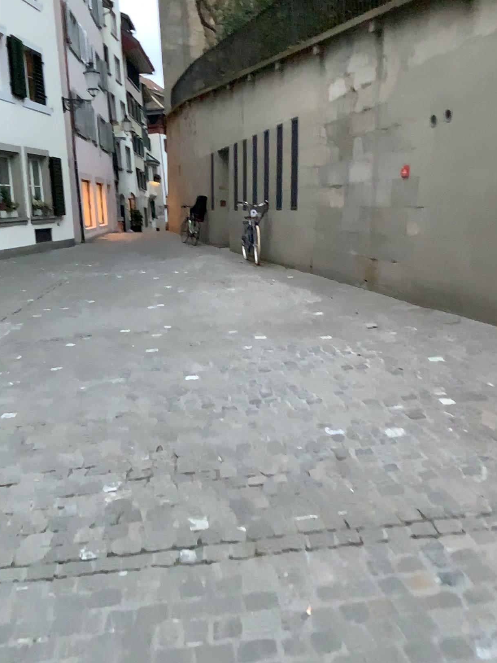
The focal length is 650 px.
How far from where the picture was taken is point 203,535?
8.04 feet

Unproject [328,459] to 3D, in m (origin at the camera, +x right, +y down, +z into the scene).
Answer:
(0.38, 0.61, 3.07)

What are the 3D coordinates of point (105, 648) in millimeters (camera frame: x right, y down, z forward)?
(-404, 899, 1866)

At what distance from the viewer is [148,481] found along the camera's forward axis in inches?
116

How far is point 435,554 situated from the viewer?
222 centimetres

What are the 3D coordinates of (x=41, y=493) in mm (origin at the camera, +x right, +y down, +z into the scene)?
(-919, 718, 2911)

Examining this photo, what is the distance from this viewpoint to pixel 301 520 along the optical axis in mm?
2518

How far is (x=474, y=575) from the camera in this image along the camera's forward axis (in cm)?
208

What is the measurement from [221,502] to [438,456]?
1.04m

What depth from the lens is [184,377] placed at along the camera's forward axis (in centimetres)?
458

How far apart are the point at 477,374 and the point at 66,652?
3.21 metres

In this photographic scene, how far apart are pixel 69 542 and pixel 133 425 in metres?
1.23

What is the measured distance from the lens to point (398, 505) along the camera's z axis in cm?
258

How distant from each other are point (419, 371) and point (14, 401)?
2.71 metres

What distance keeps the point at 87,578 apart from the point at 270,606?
0.65 meters

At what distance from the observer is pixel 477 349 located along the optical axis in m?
4.89

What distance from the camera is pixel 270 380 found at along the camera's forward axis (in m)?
4.40
